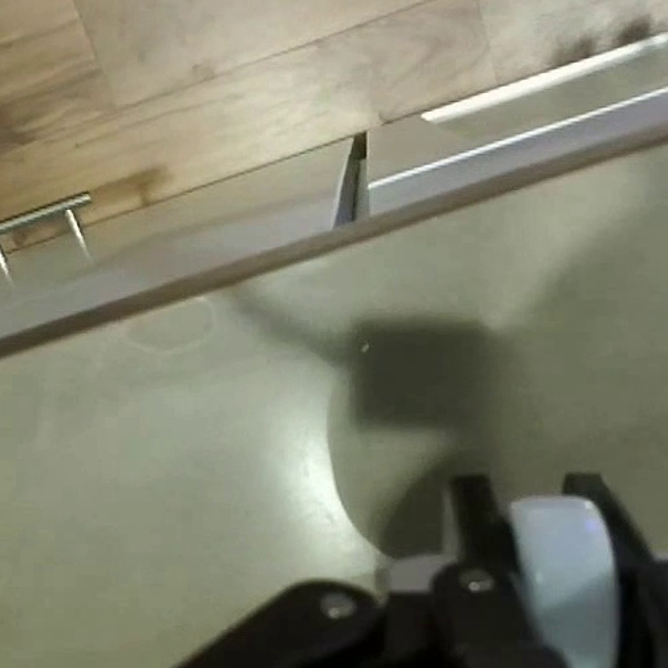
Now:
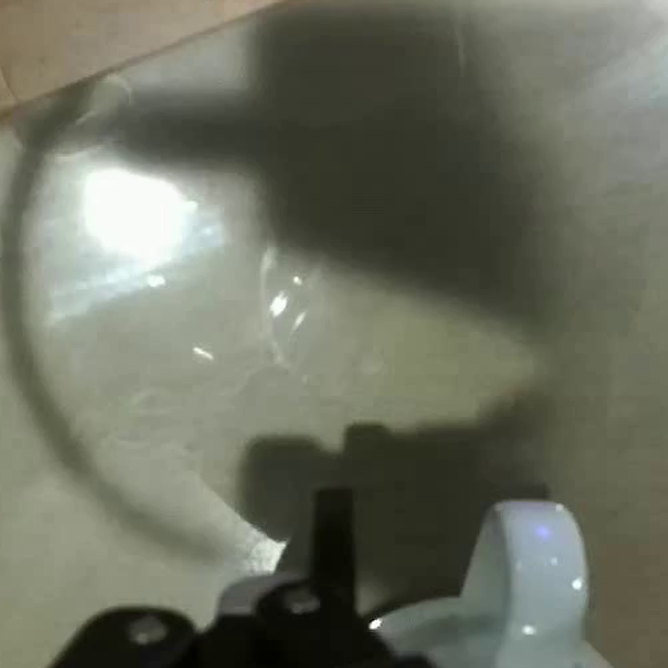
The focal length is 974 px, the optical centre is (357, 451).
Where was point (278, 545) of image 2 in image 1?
hidden
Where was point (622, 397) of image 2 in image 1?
hidden
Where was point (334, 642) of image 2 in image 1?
on the gripper
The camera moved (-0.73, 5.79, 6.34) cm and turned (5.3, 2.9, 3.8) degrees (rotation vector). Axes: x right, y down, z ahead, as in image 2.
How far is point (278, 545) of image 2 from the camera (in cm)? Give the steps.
Match in image 1: hidden, so can't triangulate
Estimated depth ≈ 21.2 cm
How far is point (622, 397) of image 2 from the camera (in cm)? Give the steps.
Match in image 1: hidden, so can't triangulate
Estimated depth ≈ 20.8 cm
